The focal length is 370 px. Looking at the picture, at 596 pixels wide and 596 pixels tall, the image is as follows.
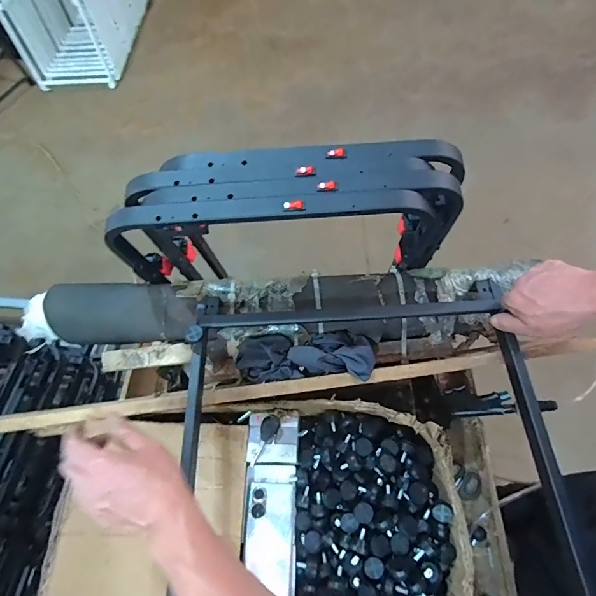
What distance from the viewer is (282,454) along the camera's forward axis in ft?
2.012

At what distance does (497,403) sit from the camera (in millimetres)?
709

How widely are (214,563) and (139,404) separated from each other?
29.8cm

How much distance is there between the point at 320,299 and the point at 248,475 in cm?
31.9

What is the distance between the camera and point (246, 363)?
25.23 inches

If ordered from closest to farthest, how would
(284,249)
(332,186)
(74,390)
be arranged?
1. (332,186)
2. (74,390)
3. (284,249)

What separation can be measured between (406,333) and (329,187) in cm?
29.9

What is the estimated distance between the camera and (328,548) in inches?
22.49

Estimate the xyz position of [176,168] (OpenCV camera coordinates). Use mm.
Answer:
(-179, -192, 555)

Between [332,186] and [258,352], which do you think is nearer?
[332,186]

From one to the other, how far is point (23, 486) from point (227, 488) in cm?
92.9

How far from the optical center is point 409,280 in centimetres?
65.4

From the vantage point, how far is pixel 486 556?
65.5 cm

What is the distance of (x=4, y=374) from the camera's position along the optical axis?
98.2 centimetres

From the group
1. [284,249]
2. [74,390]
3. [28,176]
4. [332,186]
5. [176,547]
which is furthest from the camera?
[28,176]

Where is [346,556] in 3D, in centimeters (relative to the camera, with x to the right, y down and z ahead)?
(7.2, 38.0, 55.2)

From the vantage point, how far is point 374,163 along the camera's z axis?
0.525 meters

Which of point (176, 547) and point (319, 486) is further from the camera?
point (319, 486)

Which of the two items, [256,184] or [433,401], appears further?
[433,401]

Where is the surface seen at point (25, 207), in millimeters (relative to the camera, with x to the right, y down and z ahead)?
(-1718, -567, 2360)

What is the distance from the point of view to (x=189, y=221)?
0.498m

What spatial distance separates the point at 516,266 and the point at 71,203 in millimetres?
2591

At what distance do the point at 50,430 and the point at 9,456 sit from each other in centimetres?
62.0
